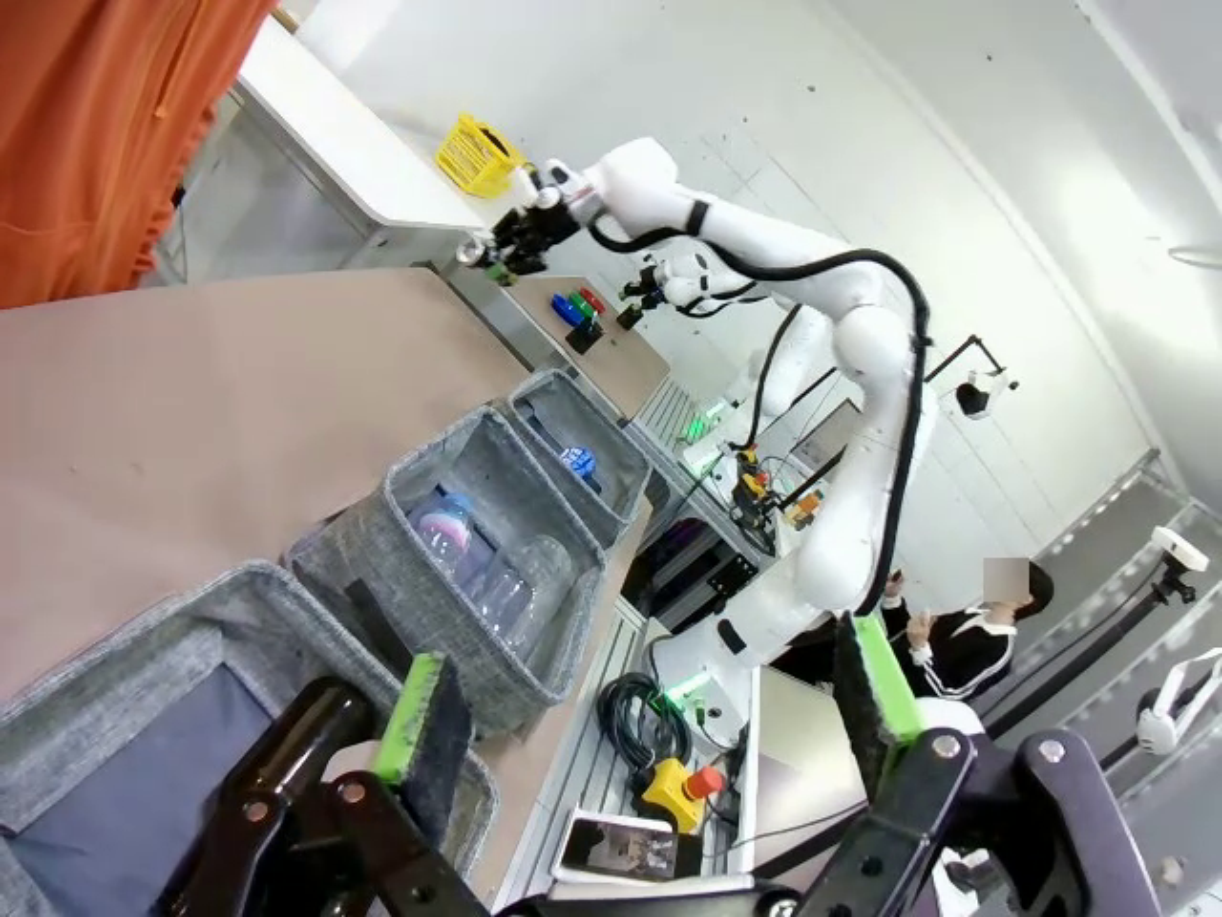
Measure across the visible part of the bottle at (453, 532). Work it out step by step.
Actual span ≈ 5.6 cm
Edges: (431, 506), (468, 548)
Apparent span = √((468 - 431)² + (548 - 506)²) = 56 px
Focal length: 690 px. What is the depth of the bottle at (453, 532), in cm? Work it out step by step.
Distance from the camera = focal length · actual span / apparent span = 690 · 5.6 / 56 = 69.0 cm
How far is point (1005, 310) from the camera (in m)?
3.073
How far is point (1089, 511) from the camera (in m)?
3.251
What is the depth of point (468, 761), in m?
0.418
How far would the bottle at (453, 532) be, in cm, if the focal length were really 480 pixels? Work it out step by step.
Distance from the camera = focal length · actual span / apparent span = 480 · 5.6 / 56 = 48.0 cm
